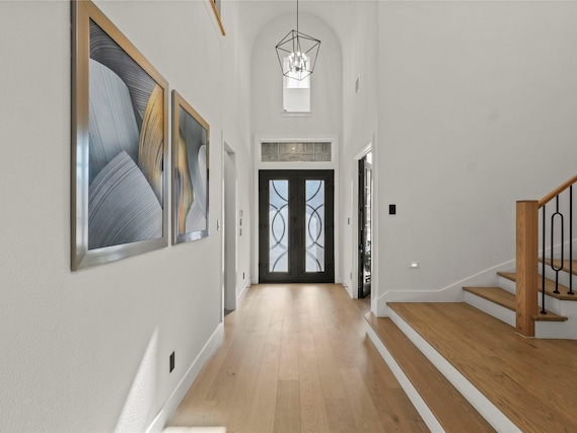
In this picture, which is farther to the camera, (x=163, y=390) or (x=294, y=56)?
(x=294, y=56)

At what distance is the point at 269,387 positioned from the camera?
2.59m

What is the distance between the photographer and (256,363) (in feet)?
9.94

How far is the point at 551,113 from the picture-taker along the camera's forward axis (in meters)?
3.80

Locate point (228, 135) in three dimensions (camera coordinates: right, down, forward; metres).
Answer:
(-0.72, -0.98, 4.30)

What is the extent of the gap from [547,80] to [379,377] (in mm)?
3640

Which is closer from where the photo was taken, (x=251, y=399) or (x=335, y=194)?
(x=251, y=399)

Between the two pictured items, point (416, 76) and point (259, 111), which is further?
point (259, 111)

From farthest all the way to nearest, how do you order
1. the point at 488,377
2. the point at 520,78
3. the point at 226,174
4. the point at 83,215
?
the point at 226,174, the point at 520,78, the point at 488,377, the point at 83,215

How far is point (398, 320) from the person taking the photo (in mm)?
3584

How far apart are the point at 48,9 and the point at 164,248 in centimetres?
133

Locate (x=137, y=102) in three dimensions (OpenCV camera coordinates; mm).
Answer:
(-722, -544, 1723)

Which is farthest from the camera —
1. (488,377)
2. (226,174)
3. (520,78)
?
(226,174)

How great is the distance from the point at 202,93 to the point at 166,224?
139 cm

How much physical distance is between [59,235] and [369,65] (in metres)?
4.10

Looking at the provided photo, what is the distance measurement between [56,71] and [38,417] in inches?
41.1

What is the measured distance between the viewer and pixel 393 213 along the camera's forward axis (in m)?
3.94

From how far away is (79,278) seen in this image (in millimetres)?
1261

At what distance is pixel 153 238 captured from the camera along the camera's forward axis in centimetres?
193

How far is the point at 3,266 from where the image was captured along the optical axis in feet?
3.08

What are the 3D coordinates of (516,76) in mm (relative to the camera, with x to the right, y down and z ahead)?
(2527, -1548, 3850)

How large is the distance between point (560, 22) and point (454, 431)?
171 inches

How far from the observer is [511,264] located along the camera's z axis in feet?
12.7
